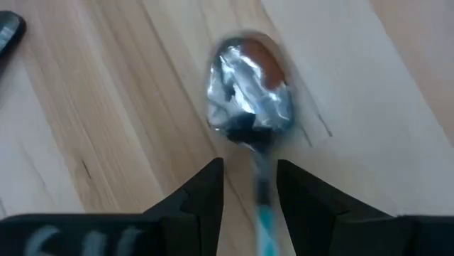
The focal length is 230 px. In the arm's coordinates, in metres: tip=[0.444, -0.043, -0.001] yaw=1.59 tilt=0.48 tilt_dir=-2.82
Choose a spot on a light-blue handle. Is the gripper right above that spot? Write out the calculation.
Light-blue handle: pixel (266, 231)
Where the gripper would land: (251, 168)
Offset right in the picture ≈ 0.006 m
Offset up in the picture ≈ -0.027 m
Picture right, in the arm's axes = (cos(yaw), sin(yaw)) = (cos(1.59), sin(1.59)) = (-0.019, 1.000)
Picture up, in the arm's axes = (-sin(yaw), cos(yaw)) = (-1.000, -0.019)
Move = offset right × picture right + offset up × picture up = 0.006 × (-0.019, 1.000) + (-0.027) × (-1.000, -0.019) = (0.027, 0.007) m
New position = tip + move = (0.444, -0.043) + (0.027, 0.007) = (0.471, -0.036) m
Length of the move = √(0.027² + 0.007²) = 0.028 m
Lined up (within 0.02 m)? 0.028 ≥ 0.02, so no
